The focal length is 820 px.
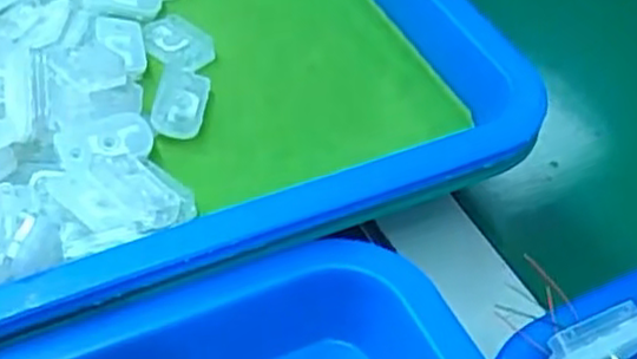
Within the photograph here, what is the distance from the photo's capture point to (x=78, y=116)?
0.330 meters

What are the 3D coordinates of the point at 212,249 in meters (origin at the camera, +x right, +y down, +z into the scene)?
(-0.035, 0.023, 0.273)

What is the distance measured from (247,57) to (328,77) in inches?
1.73

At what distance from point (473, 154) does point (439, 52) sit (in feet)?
0.810

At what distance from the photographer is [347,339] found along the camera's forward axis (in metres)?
0.291

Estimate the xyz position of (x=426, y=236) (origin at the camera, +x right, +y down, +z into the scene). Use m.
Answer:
(0.044, 0.023, 0.335)

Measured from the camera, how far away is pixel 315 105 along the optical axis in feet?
1.212

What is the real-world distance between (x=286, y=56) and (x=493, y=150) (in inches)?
4.75

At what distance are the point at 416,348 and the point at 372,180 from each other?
0.060 m

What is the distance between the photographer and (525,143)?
30.7cm

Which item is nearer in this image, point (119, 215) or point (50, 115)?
point (119, 215)

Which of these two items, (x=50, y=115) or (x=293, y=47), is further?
(x=293, y=47)

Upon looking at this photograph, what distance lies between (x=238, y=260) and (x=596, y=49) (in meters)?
0.970

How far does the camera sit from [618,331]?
0.794 ft

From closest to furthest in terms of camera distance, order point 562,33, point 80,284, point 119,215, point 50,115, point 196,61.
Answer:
point 80,284 < point 119,215 < point 50,115 < point 196,61 < point 562,33

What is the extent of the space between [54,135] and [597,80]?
987 mm

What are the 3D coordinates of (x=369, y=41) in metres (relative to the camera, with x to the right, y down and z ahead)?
(0.024, -0.064, 0.386)

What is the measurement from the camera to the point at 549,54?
3.865 feet

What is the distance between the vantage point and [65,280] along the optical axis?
0.266m

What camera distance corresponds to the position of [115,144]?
32.1 cm

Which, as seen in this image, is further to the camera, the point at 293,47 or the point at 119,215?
the point at 293,47

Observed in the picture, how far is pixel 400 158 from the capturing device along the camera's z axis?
0.984 ft

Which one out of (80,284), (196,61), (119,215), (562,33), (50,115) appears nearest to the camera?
(80,284)
